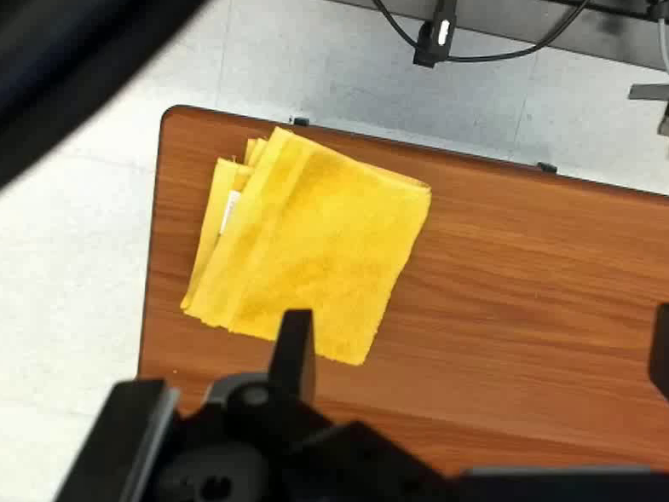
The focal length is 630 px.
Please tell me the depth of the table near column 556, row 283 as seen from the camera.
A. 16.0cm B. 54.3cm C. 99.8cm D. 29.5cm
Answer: B
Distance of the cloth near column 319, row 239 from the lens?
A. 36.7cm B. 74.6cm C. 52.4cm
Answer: C
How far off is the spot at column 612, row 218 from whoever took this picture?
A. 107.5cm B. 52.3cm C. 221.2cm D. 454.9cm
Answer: B
